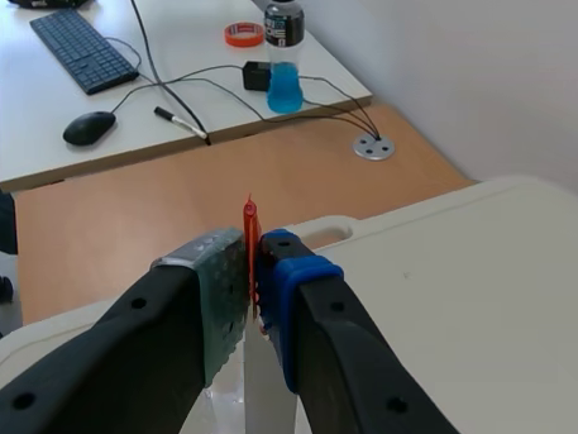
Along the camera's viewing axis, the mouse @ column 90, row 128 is 88.7 cm out.
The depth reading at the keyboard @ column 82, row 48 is 112.0 cm.
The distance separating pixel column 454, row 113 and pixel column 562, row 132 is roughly 21.2 cm.
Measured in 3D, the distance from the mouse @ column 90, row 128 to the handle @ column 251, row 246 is 84.8 cm.
